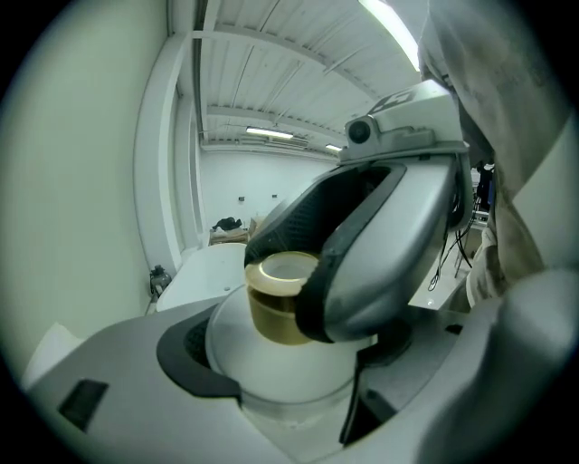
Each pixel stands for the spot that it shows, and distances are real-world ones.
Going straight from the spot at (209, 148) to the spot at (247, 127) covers 4.3 feet.
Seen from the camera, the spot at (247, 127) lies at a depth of 8.4 feet.
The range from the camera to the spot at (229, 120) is 8.0 feet.
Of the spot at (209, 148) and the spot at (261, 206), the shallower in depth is the spot at (209, 148).
